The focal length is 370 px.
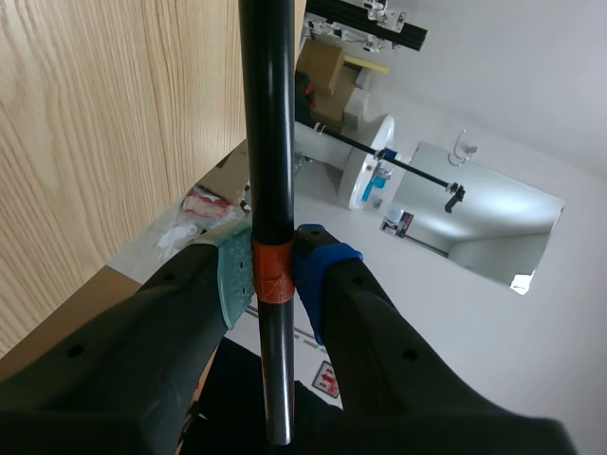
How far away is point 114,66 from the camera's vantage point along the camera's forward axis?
0.20 m

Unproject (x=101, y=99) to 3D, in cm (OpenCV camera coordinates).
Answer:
(-11.5, -7.0, 20.3)

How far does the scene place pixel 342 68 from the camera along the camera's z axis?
2.15 m

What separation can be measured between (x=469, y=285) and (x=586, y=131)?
3.207ft

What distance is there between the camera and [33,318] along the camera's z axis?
22.5 centimetres

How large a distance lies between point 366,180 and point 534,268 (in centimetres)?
107.5

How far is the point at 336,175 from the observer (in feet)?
7.59

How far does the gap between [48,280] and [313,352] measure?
209.1 cm

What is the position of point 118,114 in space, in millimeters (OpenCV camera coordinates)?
(-114, -66, 219)

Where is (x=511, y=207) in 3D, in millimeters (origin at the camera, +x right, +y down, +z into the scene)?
(1167, -106, 2126)

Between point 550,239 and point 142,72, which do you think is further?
point 550,239

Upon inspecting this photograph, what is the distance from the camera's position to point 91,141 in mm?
209

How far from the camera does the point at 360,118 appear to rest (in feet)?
7.14

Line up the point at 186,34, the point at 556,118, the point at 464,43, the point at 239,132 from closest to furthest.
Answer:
the point at 186,34 < the point at 239,132 < the point at 464,43 < the point at 556,118

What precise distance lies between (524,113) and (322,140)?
104.9 cm

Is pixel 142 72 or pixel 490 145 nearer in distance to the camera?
pixel 142 72

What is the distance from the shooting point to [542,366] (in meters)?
2.01

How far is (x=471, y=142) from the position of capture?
2.19 meters

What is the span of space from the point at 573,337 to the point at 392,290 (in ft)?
3.28

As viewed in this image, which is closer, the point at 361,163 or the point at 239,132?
the point at 239,132

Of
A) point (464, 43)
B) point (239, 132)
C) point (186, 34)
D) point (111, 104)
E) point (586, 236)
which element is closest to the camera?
point (111, 104)

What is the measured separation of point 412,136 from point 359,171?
0.58 metres

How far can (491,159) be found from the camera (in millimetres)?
2162
